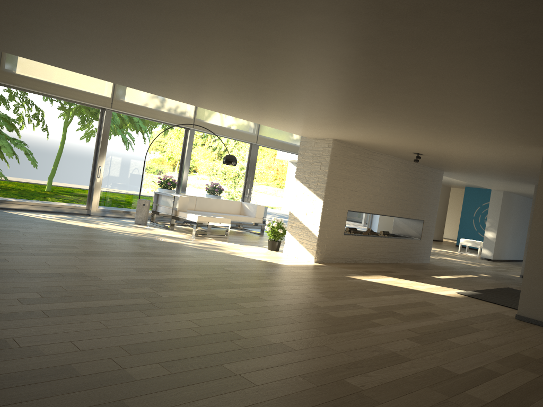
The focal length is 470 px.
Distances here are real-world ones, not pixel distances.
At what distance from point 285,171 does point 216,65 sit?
8.67m

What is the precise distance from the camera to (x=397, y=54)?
2.86 metres

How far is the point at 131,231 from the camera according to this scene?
25.4 ft

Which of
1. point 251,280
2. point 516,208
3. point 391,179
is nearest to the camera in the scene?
point 251,280

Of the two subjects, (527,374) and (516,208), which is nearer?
(527,374)

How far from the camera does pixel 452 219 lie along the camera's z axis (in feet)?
69.6

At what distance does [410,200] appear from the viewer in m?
9.08

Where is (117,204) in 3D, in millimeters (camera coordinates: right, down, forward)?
(-3084, 137, 9413)

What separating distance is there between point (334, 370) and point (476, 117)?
269 centimetres

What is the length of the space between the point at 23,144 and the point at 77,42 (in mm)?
5266

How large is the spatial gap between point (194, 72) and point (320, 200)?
12.1 feet

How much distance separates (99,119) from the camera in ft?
29.7

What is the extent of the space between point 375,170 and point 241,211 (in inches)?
140

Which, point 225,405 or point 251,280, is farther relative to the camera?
point 251,280

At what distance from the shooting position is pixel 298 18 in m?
2.52

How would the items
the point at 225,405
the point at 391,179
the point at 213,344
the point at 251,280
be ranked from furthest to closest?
the point at 391,179 → the point at 251,280 → the point at 213,344 → the point at 225,405

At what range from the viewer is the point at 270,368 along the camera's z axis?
8.97 feet

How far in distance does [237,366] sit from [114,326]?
2.95ft

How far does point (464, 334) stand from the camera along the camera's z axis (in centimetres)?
422

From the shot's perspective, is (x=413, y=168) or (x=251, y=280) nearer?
(x=251, y=280)

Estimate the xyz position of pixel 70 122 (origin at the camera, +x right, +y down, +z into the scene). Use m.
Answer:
(-3.72, -1.39, 8.69)

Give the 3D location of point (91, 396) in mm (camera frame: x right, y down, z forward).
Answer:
(-796, 882, 2080)

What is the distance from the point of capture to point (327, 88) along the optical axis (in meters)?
4.02
